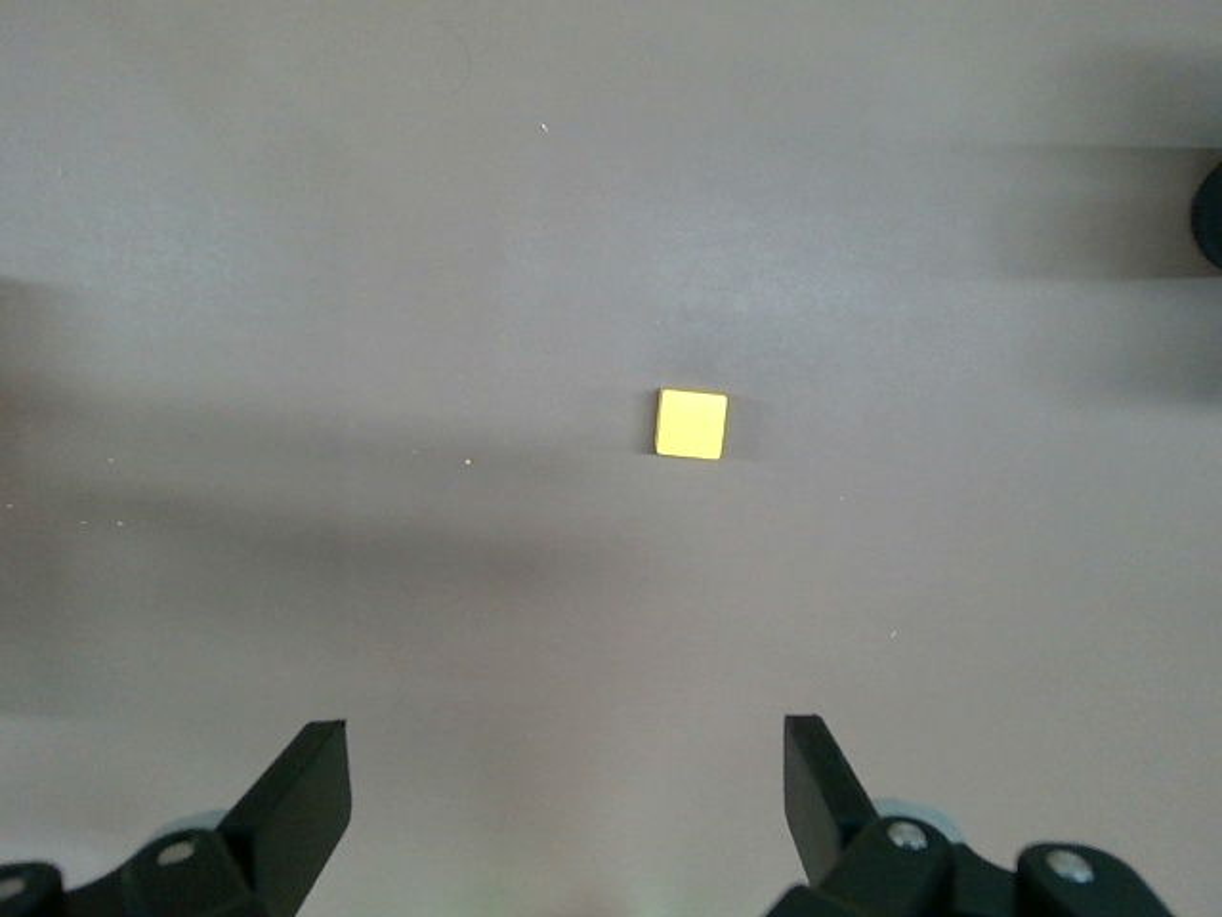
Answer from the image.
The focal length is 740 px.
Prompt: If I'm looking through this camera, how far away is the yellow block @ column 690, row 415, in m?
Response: about 0.568 metres

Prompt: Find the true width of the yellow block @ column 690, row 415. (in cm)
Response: about 5.3 centimetres

